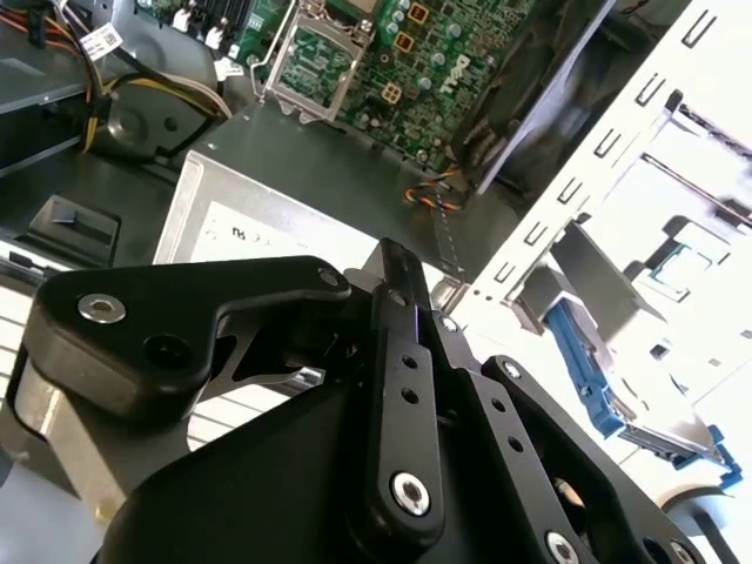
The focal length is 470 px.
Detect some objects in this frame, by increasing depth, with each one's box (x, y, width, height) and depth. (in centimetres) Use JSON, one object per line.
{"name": "black cooling fan", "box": [452, 0, 202, 208], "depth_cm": 18.5}
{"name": "silver metal box", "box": [0, 24, 86, 90], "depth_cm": 25.8}
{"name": "black orange cable", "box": [404, 164, 58, 48], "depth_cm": 29.5}
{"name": "green circuit board", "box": [230, 0, 307, 172], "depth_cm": 30.9}

